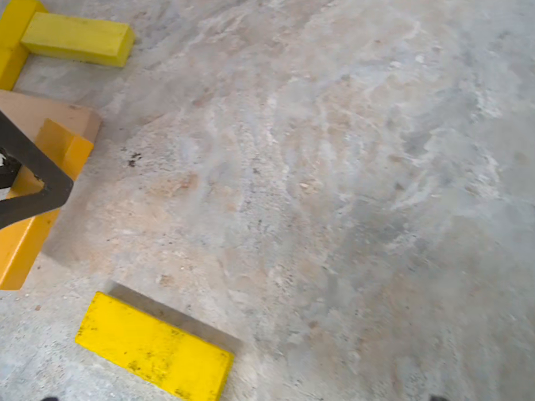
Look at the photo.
Question: Give me the longest visible dimension of the yellow block at <122, 334>.
1) 179 millimetres
2) 92 millimetres
3) 350 millimetres
4) 683 millimetres
Answer: 2

Question: Ignore everything else; how wide is the yellow side bar at <57, 35>?
1) 17 millimetres
2) 34 millimetres
3) 9 millimetres
4) 4 millimetres
Answer: 2

Question: How far from the camera would you say the yellow side bar at <57, 35> is?
1) 192 millimetres
2) 314 millimetres
3) 71 millimetres
4) 117 millimetres
Answer: 2

